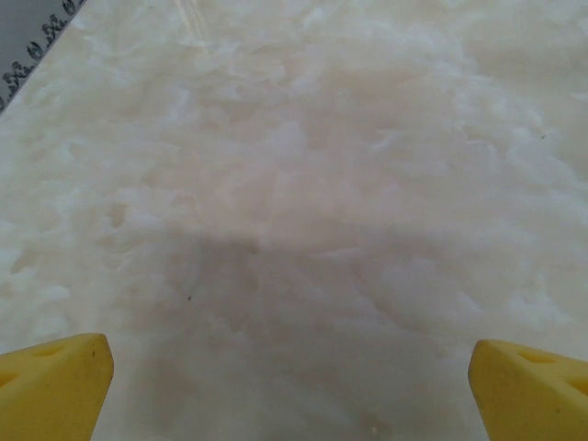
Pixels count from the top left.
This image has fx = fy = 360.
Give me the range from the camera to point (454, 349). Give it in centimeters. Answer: 13.3 cm.
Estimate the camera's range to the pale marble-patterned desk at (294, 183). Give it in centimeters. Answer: 17.3 cm.
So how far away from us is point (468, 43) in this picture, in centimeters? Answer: 20.0 cm.
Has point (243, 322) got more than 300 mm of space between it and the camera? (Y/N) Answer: N.
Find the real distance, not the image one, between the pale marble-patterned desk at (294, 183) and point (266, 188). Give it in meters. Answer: 0.013 m.
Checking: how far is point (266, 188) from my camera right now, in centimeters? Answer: 17.4 cm.
